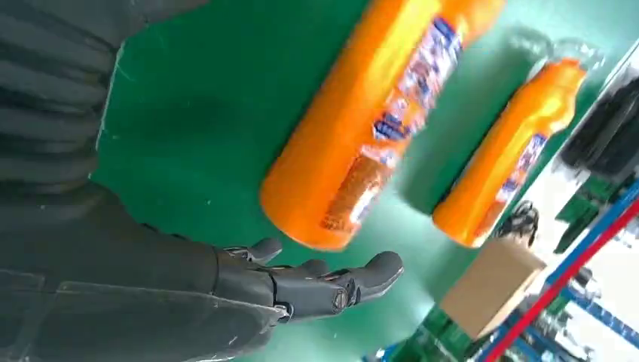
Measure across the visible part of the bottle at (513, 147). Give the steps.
Actual span ≈ 28.7 cm
Edge pixels: (449, 235), (588, 46)
Span in the image = √((588 − 449)² + (235 − 46)²) = 235 px
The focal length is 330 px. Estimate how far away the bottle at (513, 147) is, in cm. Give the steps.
Depth = focal length × actual span ÷ span in the image = 330 × 28.7 ÷ 235 = 40.3 cm
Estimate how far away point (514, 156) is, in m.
0.421
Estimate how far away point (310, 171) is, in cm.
23.4
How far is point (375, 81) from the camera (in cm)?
22.0
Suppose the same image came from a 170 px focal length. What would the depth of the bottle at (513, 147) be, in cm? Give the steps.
Depth = focal length × actual span ÷ span in the image = 170 × 28.7 ÷ 235 = 20.8 cm
